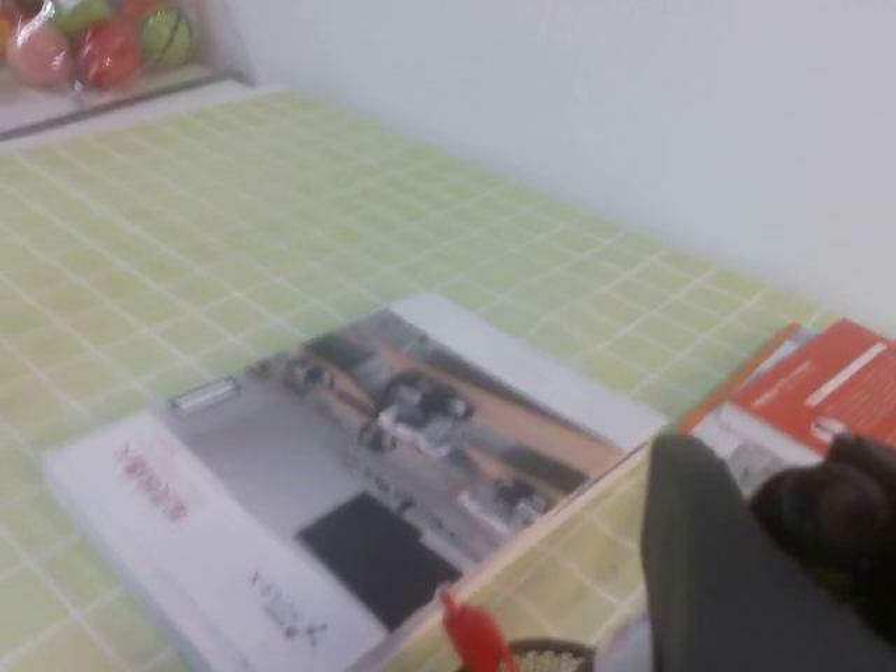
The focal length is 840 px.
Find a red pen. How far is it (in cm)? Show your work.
Position in the image: (480, 644)
Edges: (452, 644), (495, 624)
Size in the image = √((495 - 452)² + (644 - 624)²) = 47 px
Physical size ≈ 1.6 cm
Depth = focal length × physical size / size in the image = 840 × 1.6 / 47 = 28.6 cm
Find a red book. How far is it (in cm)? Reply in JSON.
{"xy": [832, 388], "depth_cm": 57.1}
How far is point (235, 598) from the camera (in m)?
0.399
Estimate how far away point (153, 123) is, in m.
1.022
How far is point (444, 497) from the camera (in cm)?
46.2
